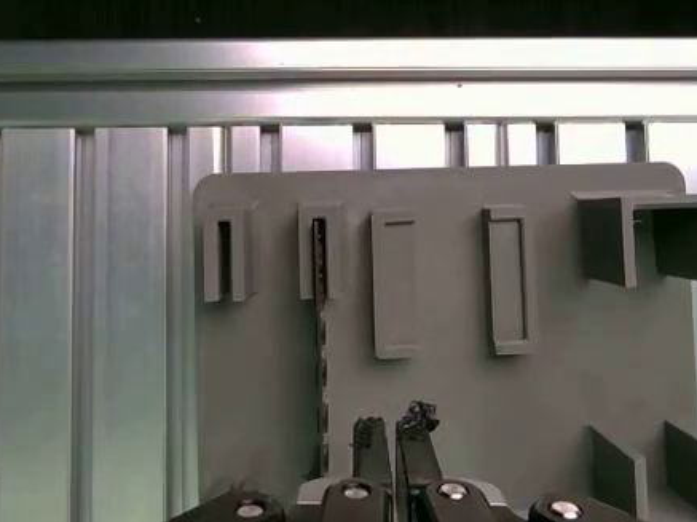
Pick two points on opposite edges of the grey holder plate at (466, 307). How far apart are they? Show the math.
Actual span ≈ 20.4 cm
Edge pixels: (200, 361), (693, 354)
Span in pixels = √((693 - 200)² + (361 - 354)²) = 493 px
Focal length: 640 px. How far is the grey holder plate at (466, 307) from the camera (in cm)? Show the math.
Distance = focal length × actual span / span in pixels = 640 × 20.4 / 493 = 26.5 cm
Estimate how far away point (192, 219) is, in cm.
26.4
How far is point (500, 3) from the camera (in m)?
1.07
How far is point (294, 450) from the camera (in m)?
0.26
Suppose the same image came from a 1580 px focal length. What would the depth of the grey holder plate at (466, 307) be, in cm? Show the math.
Distance = focal length × actual span / span in pixels = 1580 × 20.4 / 493 = 65.4 cm
